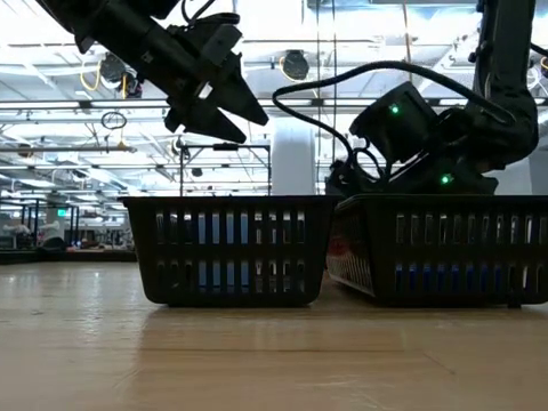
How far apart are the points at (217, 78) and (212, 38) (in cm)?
3.9
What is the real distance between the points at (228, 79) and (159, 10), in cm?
12.4
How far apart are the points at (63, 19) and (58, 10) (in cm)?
1.7
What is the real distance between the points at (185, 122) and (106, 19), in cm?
14.4
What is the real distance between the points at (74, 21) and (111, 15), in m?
0.040
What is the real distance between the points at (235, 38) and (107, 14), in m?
0.137
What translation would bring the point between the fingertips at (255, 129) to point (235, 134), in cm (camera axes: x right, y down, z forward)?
-2.5, 0.1, 2.4
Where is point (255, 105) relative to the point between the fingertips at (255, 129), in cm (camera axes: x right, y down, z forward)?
0.0, -1.8, -4.2
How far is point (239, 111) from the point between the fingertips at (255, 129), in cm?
5.5
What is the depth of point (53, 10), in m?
0.395
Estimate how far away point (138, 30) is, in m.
0.385
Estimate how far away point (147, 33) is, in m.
0.388
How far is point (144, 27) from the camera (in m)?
0.387
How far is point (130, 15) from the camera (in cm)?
38.4
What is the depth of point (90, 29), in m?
0.384
